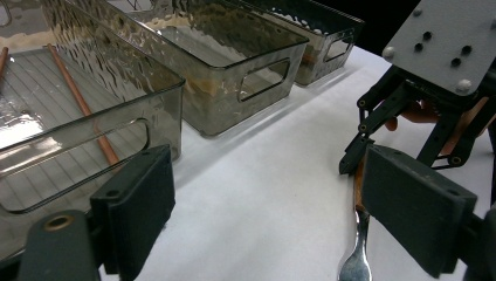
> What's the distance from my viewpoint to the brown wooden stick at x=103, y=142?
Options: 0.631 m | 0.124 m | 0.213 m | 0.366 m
0.213 m
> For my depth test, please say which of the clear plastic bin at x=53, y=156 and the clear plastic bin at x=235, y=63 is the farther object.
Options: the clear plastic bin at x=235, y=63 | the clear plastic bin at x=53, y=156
the clear plastic bin at x=235, y=63
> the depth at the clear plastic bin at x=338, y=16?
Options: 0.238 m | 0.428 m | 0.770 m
0.428 m
